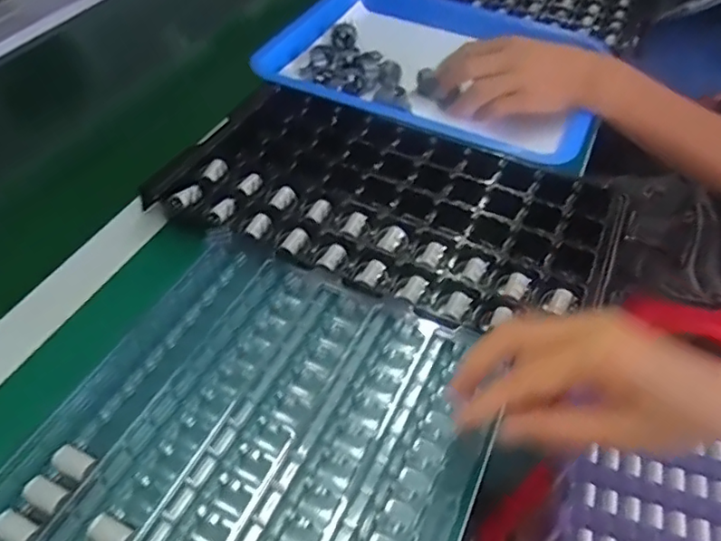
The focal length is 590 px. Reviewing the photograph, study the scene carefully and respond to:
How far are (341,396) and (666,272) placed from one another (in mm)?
561

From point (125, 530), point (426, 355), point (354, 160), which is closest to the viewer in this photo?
point (125, 530)

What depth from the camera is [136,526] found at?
0.996ft

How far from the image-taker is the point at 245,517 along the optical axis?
30.9cm

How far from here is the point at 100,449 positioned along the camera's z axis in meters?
0.333

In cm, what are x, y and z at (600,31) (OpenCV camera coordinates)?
(28.7, -28.6, 69.9)

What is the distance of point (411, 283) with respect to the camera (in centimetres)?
42.0

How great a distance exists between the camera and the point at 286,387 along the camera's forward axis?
14.52 inches

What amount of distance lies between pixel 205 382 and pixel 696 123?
500mm

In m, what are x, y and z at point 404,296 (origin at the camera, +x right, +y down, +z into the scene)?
(0.031, 0.019, 0.419)

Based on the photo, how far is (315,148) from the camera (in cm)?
51.8

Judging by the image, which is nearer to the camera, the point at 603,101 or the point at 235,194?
the point at 235,194

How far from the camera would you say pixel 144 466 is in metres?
0.329

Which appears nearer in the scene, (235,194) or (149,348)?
(149,348)

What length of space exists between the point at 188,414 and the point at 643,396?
25.0 cm

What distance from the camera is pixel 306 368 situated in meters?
0.377

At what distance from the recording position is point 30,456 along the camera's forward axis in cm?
32.5

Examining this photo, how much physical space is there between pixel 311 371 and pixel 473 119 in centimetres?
35.0

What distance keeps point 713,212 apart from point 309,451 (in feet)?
1.854

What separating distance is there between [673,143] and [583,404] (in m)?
0.412

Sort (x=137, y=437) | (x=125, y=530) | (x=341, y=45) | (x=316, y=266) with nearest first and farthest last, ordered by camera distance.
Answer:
1. (x=125, y=530)
2. (x=137, y=437)
3. (x=316, y=266)
4. (x=341, y=45)

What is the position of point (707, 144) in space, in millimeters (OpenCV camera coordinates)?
(332, -120, 558)

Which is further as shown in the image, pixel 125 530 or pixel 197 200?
pixel 197 200
